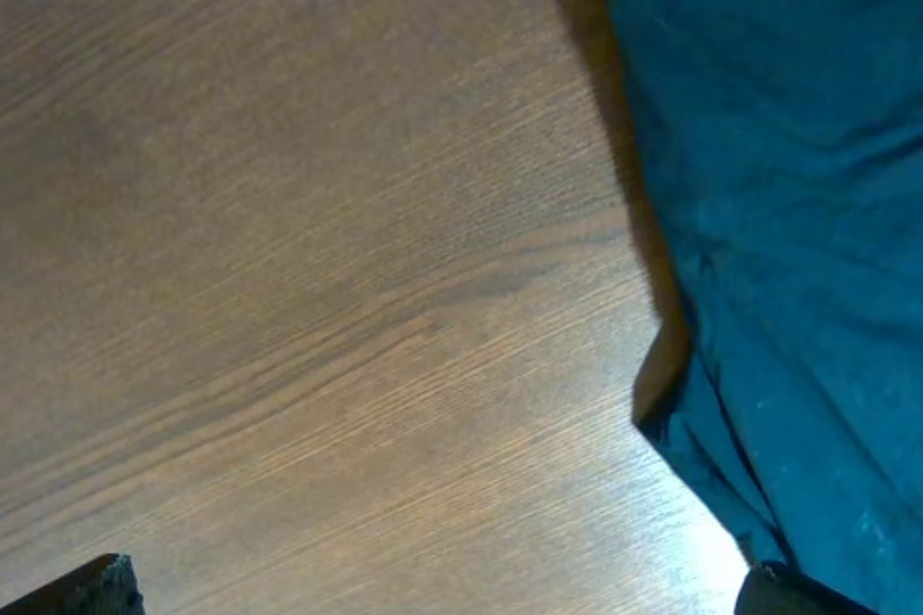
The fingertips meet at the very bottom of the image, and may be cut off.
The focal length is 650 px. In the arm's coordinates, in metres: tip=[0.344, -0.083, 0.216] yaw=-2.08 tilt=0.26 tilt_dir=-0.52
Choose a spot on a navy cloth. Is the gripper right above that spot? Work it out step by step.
Navy cloth: at (862, 126)
Going straight down, the gripper lands at: (439, 349)
Error right in the picture ≈ 0.174 m
Error up in the picture ≈ 0.101 m
Picture right, in the arm's axes = (cos(yaw), sin(yaw)) = (cos(-2.08), sin(-2.08)) = (-0.487, -0.873)
Picture up, in the arm's axes = (-sin(yaw), cos(yaw)) = (0.873, -0.487)
Move = error right × picture right + error up × picture up = 0.174 × (-0.487, -0.873) + 0.101 × (0.873, -0.487) = (0.003, -0.201) m
New position = tip + move = (0.344, -0.083) + (0.003, -0.201) = (0.347, -0.284) m
Distance to move = √(0.003² + (-0.201)²) = 0.201 m
Lined up (within 0.02 m)? 0.201 ≥ 0.02, so no
